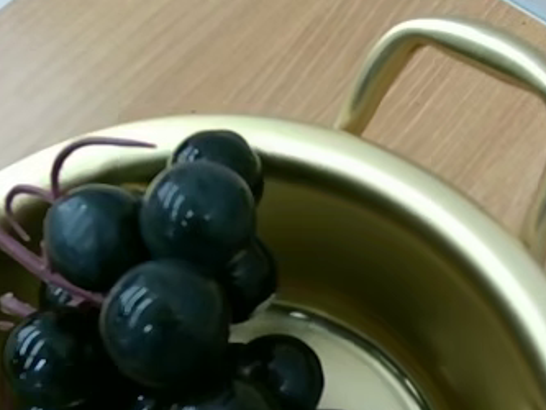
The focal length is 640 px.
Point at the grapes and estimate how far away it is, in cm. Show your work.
Pixel: (164, 318)
Edges: (99, 323), (228, 323)
Span in the image = 228 - 99 = 129 px
Physical span ≈ 2.0 cm
Distance from the camera = focal length × physical span / span in the image = 640 × 2.0 / 129 = 9.9 cm
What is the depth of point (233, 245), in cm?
10.8
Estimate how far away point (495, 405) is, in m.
0.141
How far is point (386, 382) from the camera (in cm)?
18.5
